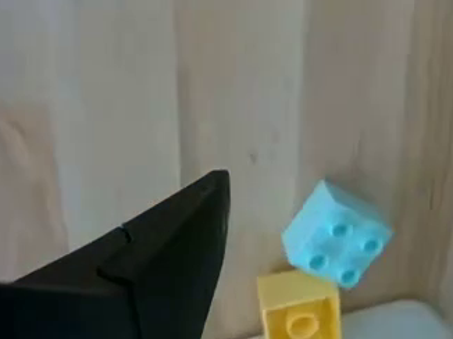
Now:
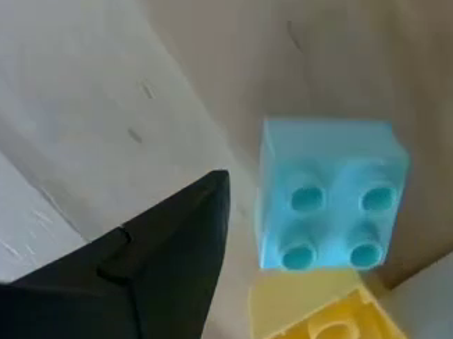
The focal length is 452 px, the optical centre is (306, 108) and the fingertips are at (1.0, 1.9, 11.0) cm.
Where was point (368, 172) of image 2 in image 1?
[377, 228]
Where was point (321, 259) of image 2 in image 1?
[328, 268]
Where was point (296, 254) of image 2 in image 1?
[317, 260]
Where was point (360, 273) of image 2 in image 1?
[339, 288]
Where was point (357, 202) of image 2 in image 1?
[361, 244]
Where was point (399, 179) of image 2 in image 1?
[390, 238]
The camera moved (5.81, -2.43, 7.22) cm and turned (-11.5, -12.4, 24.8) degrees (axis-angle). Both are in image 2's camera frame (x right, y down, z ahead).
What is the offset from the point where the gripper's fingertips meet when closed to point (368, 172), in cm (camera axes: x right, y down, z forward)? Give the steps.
Match in image 1: (377, 228)
Lens distortion: small
Corrected for the turn = (377, 228) rotated by (11.5, 12.4, -24.8) degrees = (504, 78)
Shift in x = 504 - 368 = 136 px
Pixels from centre = 504 - 306 = 198 px
Depth = (focal length * move right - pixels from centre * move ahead) / shift = (452 * 5.81 - 198 * 7.22) / 136 = (2626.12 - 1429.56) / 136 = 1196.56 / 136 = 8.8 cm
Right of the camera = (x - centre x) * depth / focal length = (368 - 306) * 8.8 / 452 = 1.2 cm
Down from the camera = (y - centre y) * depth / focal length = (172 - 108) * 8.8 / 452 = 1.2 cm
Offset = (right, down, depth) - fingertips = (1.2, 1.2, 8.8) - (1.0, 1.9, 11.0) = (0.2, -0.7, -2.2) cm
Is that point where the fingertips would close? maybe
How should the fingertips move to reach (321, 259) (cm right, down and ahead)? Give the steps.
Match in image 1: (328, 268)
Lens distortion: small
Corrected for the turn = (328, 268) rotated by (11.5, 12.4, -24.8) degrees = (470, 134)
Shift in x = 470 - 321 = 149 px
Pixels from centre = 470 - 306 = 164 px
Depth = (focal length * move right - pixels from centre * move ahead) / shift = (452 * 5.81 - 164 * 7.22) / 149 = (2626.12 - 1184.08) / 149 = 1442.04 / 149 = 9.7 cm
Right of the camera = (x - centre x) * depth / focal length = (321 - 306) * 9.7 / 452 = 0.3 cm
Down from the camera = (y - centre y) * depth / focal length = (259 - 108) * 9.7 / 452 = 3.2 cm
Offset = (right, down, depth) - fingertips = (0.3, 3.2, 9.7) - (1.0, 1.9, 11.0) = (-0.7, 1.3, -1.3) cm
Is that point where the fingertips would close? yes
